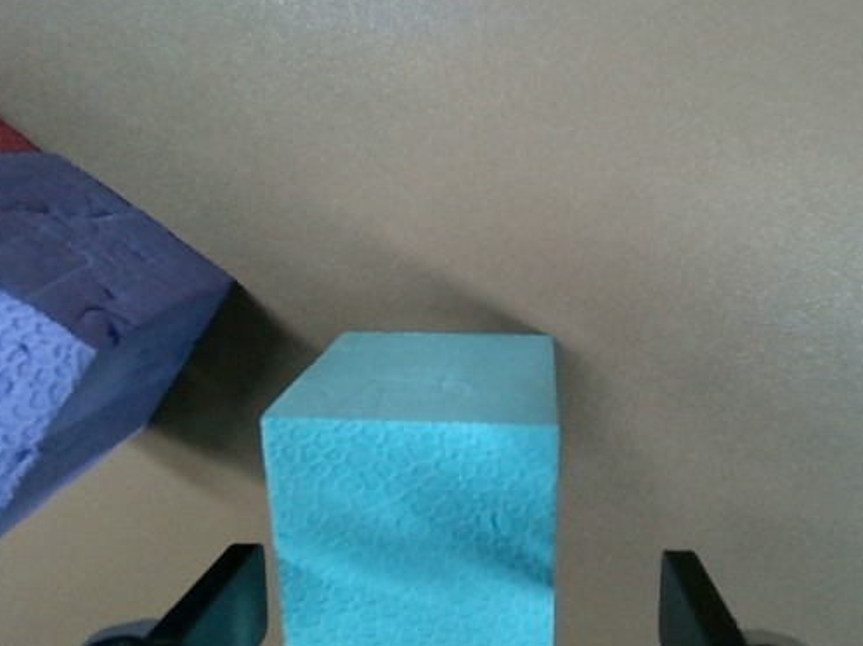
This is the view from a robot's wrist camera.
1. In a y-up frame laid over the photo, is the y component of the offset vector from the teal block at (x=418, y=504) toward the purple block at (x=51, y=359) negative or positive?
positive
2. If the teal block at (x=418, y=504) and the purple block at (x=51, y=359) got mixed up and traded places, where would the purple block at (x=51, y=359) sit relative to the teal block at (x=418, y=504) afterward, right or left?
right
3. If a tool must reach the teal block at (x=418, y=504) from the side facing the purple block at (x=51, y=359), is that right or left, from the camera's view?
left
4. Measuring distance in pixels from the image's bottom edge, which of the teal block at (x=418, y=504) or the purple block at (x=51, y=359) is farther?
the purple block
